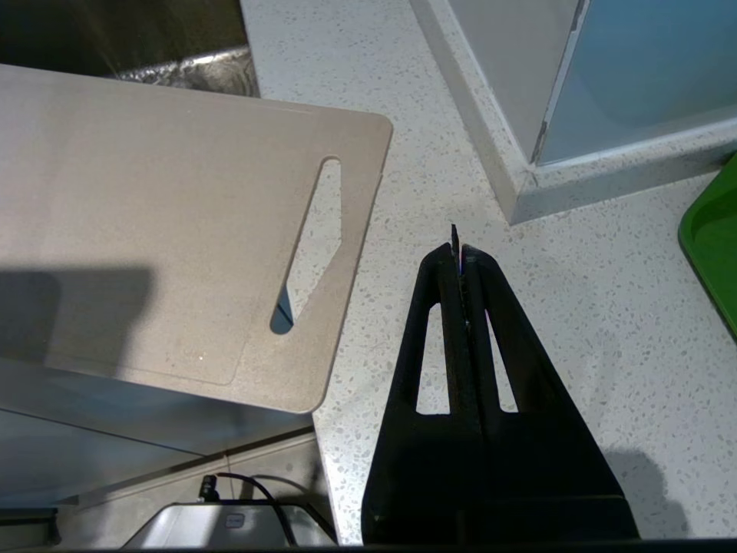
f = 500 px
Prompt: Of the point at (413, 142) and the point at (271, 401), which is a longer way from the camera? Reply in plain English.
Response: That's the point at (413, 142).

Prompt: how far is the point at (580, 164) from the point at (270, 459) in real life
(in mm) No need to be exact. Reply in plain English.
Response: Around 1129 millimeters.

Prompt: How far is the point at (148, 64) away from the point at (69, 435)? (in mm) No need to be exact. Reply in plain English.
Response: Around 580 millimeters.

